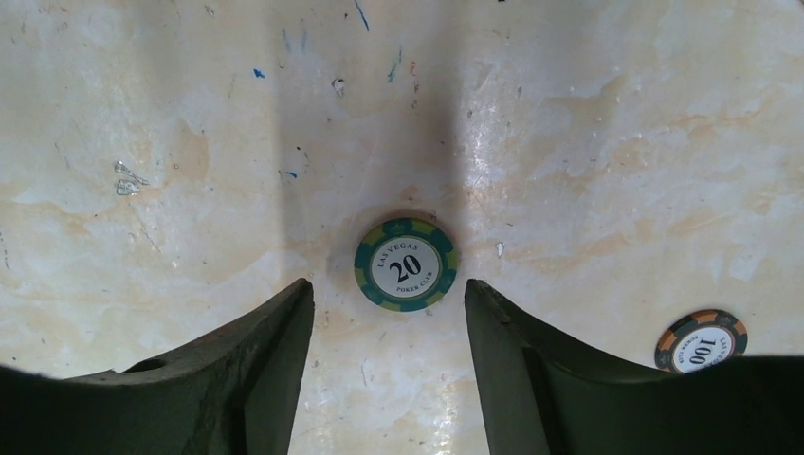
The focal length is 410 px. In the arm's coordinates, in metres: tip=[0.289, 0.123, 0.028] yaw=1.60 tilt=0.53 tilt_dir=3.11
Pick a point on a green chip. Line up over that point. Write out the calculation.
Green chip: pixel (406, 258)
Where the gripper would land: (390, 271)
Error right in the image ≈ 0.006 m
Error up in the image ≈ 0.006 m
Image right, in the arm's axes = (cos(yaw), sin(yaw)) = (cos(1.60), sin(1.60)) = (-0.029, 1.000)
Image up, in the arm's axes = (-sin(yaw), cos(yaw)) = (-1.000, -0.029)
Move = error right * image right + error up * image up = 0.006 * (-0.029, 1.000) + 0.006 * (-1.000, -0.029) = (-0.006, 0.006) m
Target = tip + move = (0.289, 0.123) + (-0.006, 0.006) = (0.283, 0.129) m
Length of the move = sqrt((-0.006)^2 + 0.006^2) = 0.008 m
Lined up before the move (within 0.02 m)? 0.008 < 0.02, so yes
